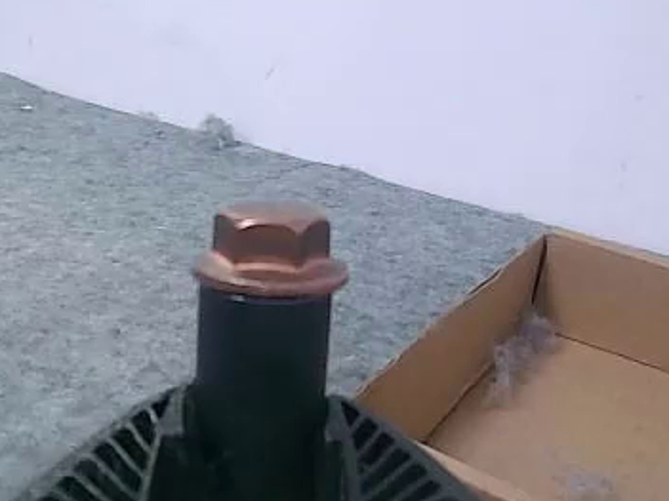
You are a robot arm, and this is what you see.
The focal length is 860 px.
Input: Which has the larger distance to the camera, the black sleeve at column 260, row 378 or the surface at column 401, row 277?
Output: The surface at column 401, row 277.
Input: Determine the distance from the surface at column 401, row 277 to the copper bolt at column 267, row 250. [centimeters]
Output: About 29.1 cm.
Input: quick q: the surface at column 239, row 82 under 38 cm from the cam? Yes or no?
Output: No.
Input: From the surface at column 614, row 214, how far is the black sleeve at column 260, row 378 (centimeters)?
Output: About 37.9 cm.
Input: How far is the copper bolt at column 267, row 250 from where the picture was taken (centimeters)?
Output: About 11.1 cm.
